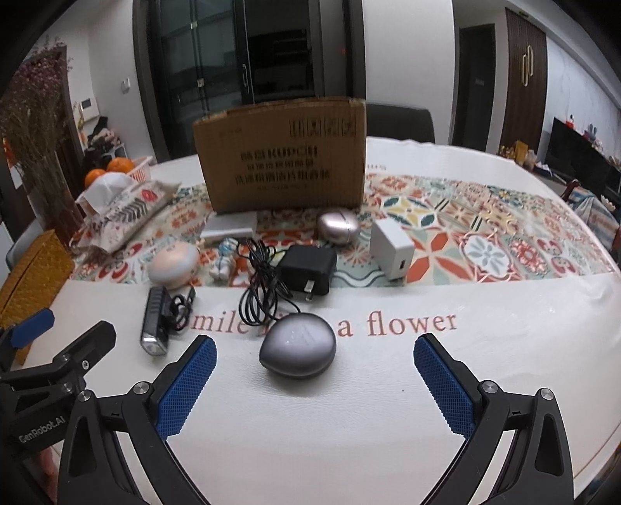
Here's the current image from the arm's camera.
Query: Quick one: the white charger located at column 392, row 245 or the flat white box located at column 231, row 227, which is farther out from the camera?
Result: the flat white box
Query: Of the black bike light located at column 155, row 323 and the small figurine located at column 225, row 256, which lies nearer to the camera?
Result: the black bike light
Query: Work out which of the pink-grey round gadget located at column 173, row 262 and the patterned runner located at column 485, row 241 is closer to the camera.
Result: the pink-grey round gadget
Query: What depth does the camera see the grey oval case located at column 297, row 350 at?
Result: 16.1 cm
